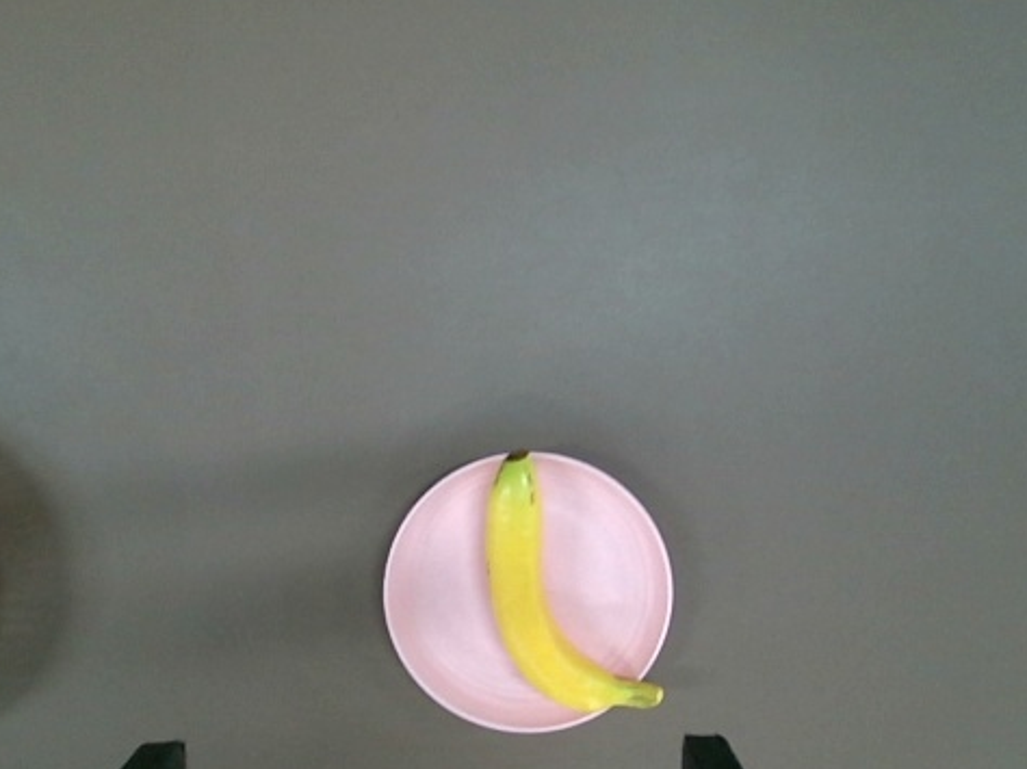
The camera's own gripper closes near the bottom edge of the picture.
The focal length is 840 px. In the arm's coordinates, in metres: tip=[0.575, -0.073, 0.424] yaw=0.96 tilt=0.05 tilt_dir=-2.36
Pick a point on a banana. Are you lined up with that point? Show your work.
Banana: at (551, 661)
Going straight down, the gripper lands at: (501, 472)
Error right in the image ≈ 0.032 m
Error up in the image ≈ -0.130 m
Image right, in the arm's axes = (cos(yaw), sin(yaw)) = (cos(0.96), sin(0.96)) = (0.574, 0.819)
Image up, in the arm's axes = (-sin(yaw), cos(yaw)) = (-0.819, 0.574)
Move = error right × image right + error up × image up = 0.032 × (0.574, 0.819) + (-0.130) × (-0.819, 0.574) = (0.125, -0.048) m
Target = tip + move = (0.575, -0.073) + (0.125, -0.048) = (0.700, -0.121) m
Distance to move = √(0.125² + (-0.048)²) = 0.134 m
Lined up (within 0.02 m)? 0.134 ≥ 0.02, so no
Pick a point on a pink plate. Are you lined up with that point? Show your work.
Pink plate: at (607, 575)
Going straight down, the gripper lands at: (501, 472)
Error right in the image ≈ 0.073 m
Error up in the image ≈ -0.076 m
Image right, in the arm's axes = (cos(yaw), sin(yaw)) = (cos(0.96), sin(0.96)) = (0.574, 0.819)
Image up, in the arm's axes = (-sin(yaw), cos(yaw)) = (-0.819, 0.574)
Move = error right × image right + error up × image up = 0.073 × (0.574, 0.819) + (-0.076) × (-0.819, 0.574) = (0.104, 0.016) m
Target = tip + move = (0.575, -0.073) + (0.104, 0.016) = (0.679, -0.057) m
Distance to move = √(0.104² + 0.016²) = 0.105 m
Lined up (within 0.02 m)? 0.105 ≥ 0.02, so no
